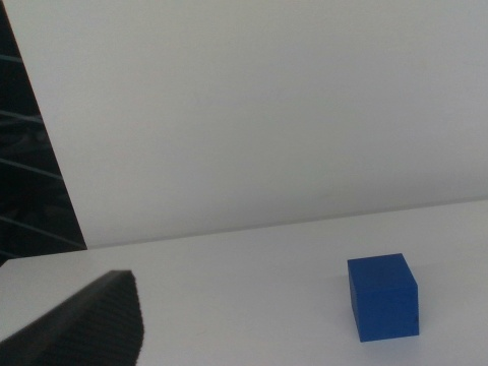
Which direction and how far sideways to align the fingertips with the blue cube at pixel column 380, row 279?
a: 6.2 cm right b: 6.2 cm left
a: 6.2 cm right
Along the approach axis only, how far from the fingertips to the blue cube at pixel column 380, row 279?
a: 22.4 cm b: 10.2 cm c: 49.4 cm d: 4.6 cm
a: 22.4 cm
